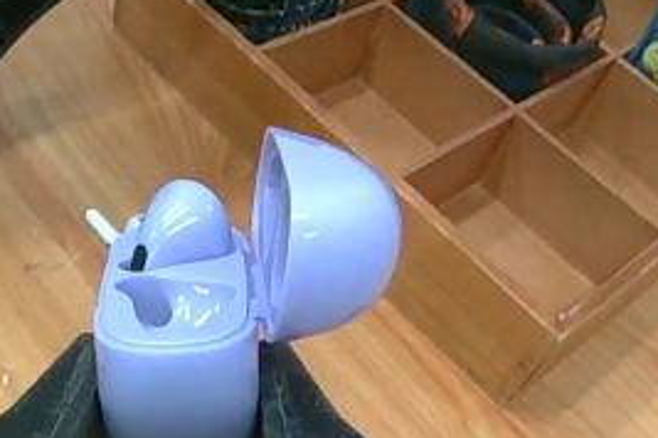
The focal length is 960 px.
How far should the jaws open to grab the pale earbud at (188, 230)? [centimeters] Reply in plain English. Approximately 1.3cm.
Need the closer of the wooden tray and the pale earbud at (188, 230) to the camera. Reply in plain English. That's the pale earbud.
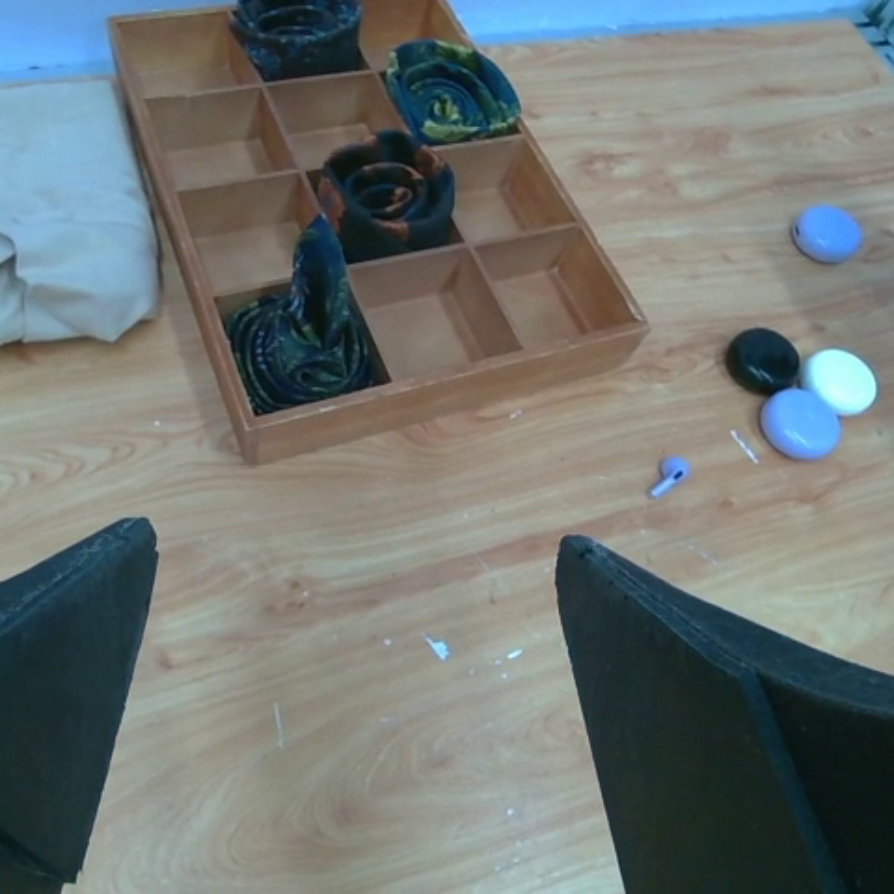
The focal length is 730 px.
How far should the jaws open to grab the lilac puck at (803, 429)? [centimeters] Reply in plain English. Approximately 5.0cm.
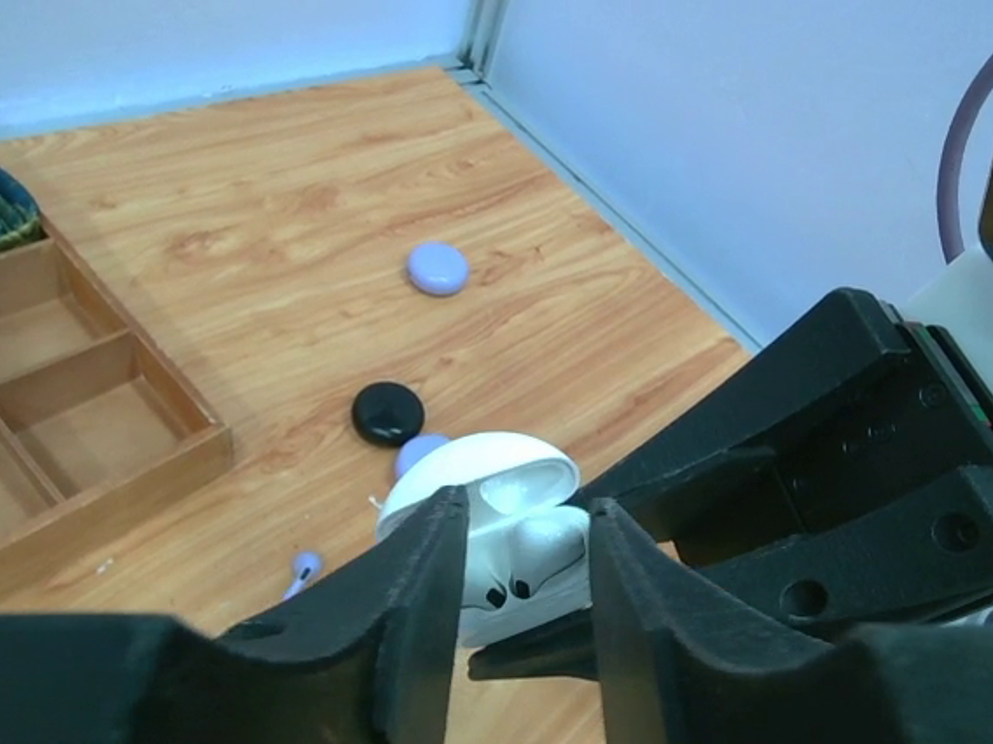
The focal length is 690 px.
How far should the jaws open to grab the black puck at (388, 414)? [centimeters] Reply in plain English. Approximately 4.7cm.
